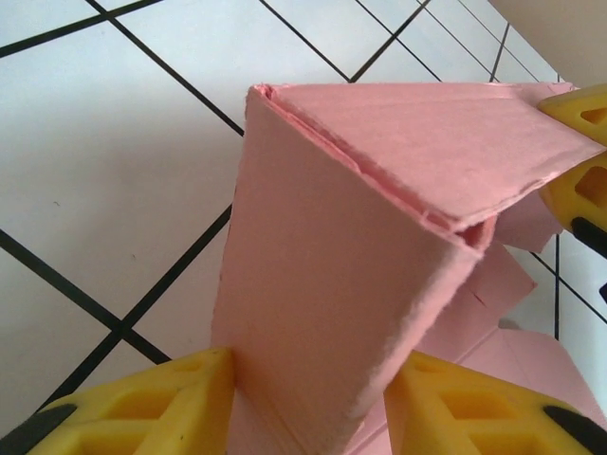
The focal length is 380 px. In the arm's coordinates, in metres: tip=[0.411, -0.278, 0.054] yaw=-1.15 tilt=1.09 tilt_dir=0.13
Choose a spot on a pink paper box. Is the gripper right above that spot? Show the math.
Pink paper box: at (374, 189)
Where the gripper would land: (243, 390)
Error right in the image ≈ -0.022 m (measured in the arm's xy plane; from this camera angle, the point appears right of the landing spot)
Error up in the image ≈ 0.010 m
Image right, in the arm's axes = (cos(yaw), sin(yaw)) = (cos(-1.15), sin(-1.15)) = (0.408, -0.913)
Image up, in the arm's axes = (-sin(yaw), cos(yaw)) = (0.913, 0.408)
Move = error right × image right + error up × image up = -0.022 × (0.408, -0.913) + 0.010 × (0.913, 0.408) = (0.000, 0.024) m
Goal = tip + move = (0.411, -0.278) + (0.000, 0.024) = (0.411, -0.254) m
Length of the move = √(0.000² + 0.024²) = 0.024 m
Lined up (within 0.02 m)? 0.024 ≥ 0.02, so no
